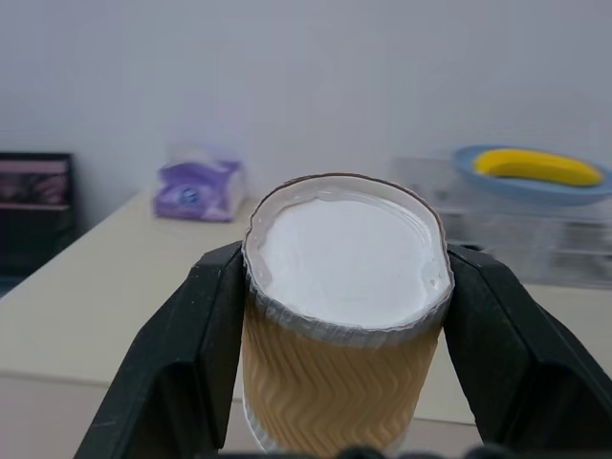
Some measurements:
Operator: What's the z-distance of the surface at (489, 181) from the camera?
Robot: 0.450 m
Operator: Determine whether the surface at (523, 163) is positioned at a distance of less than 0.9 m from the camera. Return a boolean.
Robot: true
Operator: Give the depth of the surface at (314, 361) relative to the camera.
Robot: 0.082 m
